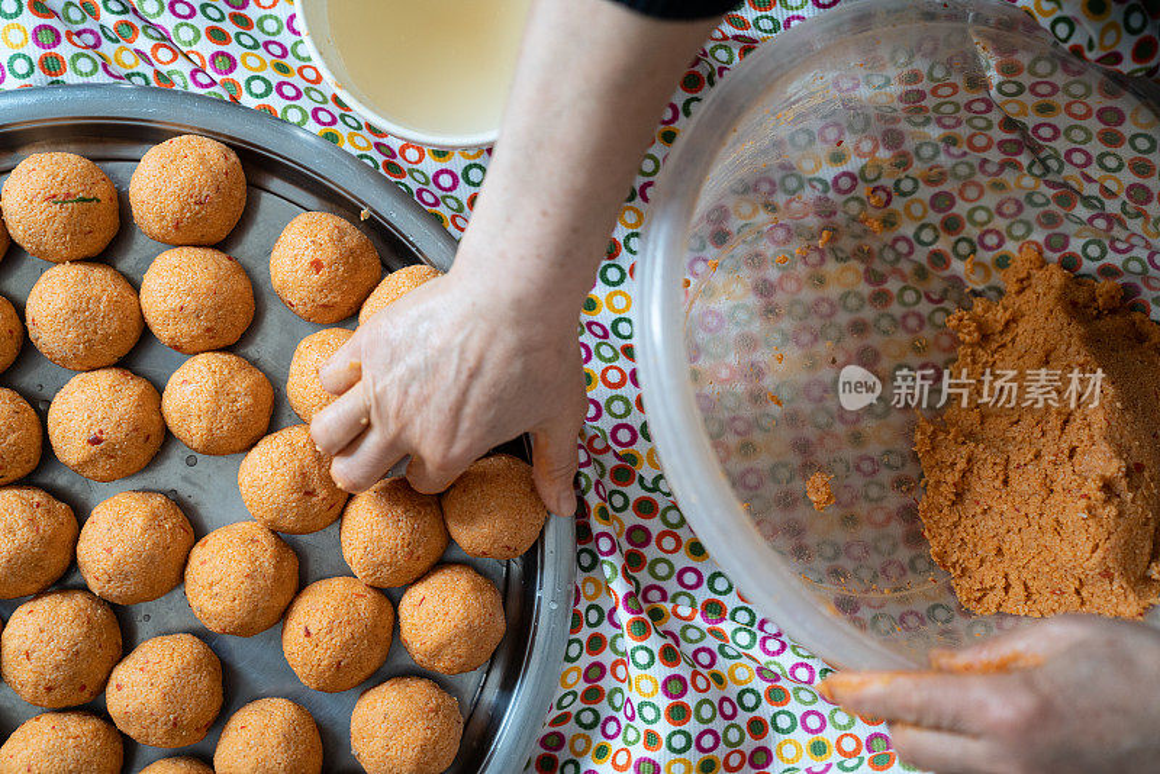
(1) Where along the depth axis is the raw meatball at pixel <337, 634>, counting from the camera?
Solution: 49.7 centimeters
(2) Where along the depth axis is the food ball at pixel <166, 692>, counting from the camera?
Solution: 49.4 centimeters
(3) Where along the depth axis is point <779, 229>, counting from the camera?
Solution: 54.7 centimeters
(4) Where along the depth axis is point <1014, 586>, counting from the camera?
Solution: 51.8 centimeters
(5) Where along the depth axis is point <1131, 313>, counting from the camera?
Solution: 54.4 centimeters
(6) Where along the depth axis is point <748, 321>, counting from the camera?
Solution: 54.0 centimeters
